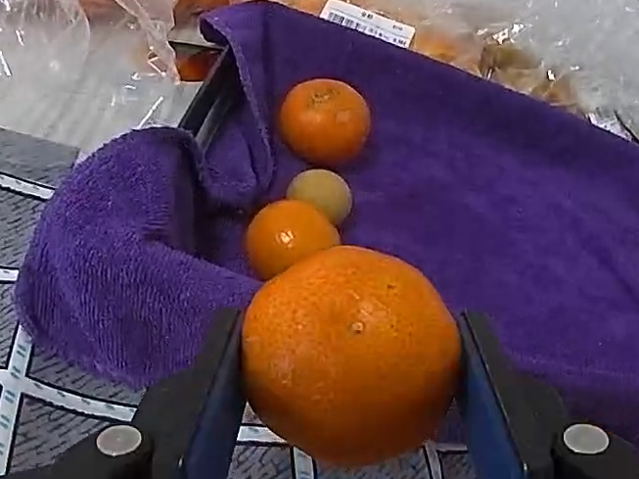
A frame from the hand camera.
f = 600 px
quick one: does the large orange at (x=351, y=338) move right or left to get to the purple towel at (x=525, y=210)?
Right
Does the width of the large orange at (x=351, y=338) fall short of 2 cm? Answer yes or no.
No
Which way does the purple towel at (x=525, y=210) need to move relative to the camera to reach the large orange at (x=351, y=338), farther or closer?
Closer
